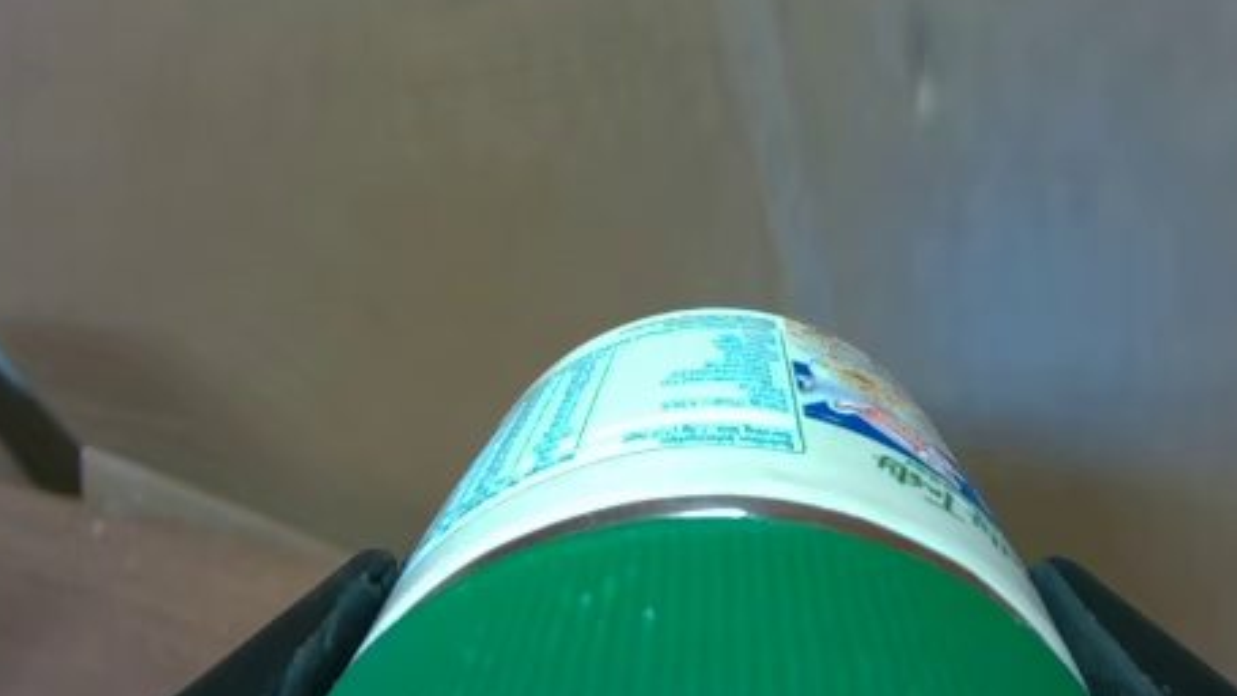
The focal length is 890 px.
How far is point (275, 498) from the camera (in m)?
0.438
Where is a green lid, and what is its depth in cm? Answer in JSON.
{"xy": [675, 645], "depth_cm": 6.0}
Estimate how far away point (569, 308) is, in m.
0.266
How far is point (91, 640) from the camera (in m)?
0.428
